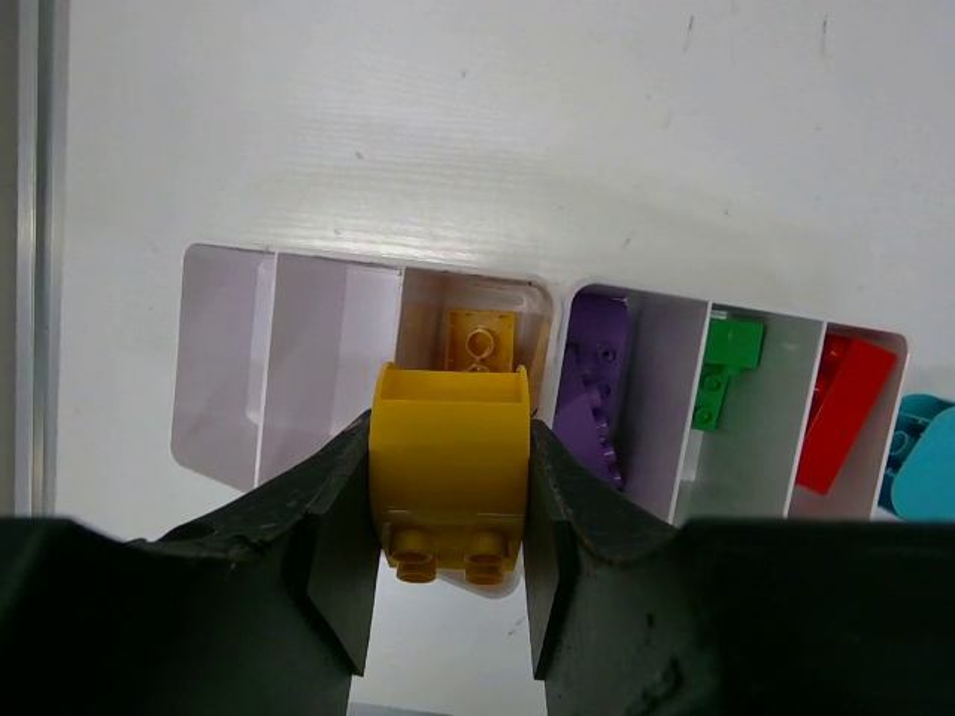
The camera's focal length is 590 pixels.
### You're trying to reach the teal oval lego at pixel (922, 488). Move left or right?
right

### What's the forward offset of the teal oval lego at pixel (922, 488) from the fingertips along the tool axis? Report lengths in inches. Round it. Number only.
2

